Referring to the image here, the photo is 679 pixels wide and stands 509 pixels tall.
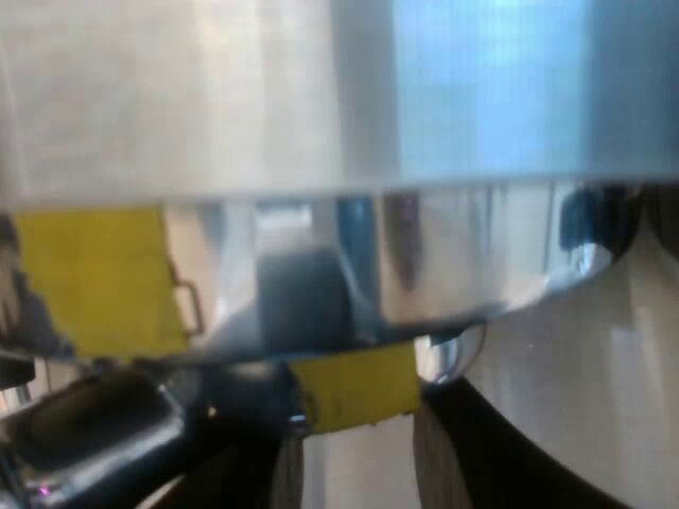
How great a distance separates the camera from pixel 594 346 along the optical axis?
0.158 m

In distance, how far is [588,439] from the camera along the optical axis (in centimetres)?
16.2

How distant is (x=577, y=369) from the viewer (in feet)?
0.524

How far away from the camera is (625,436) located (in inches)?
6.35

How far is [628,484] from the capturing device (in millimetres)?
163

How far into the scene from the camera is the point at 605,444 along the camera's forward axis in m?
0.162

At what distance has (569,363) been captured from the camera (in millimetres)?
160

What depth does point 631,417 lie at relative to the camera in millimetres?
160
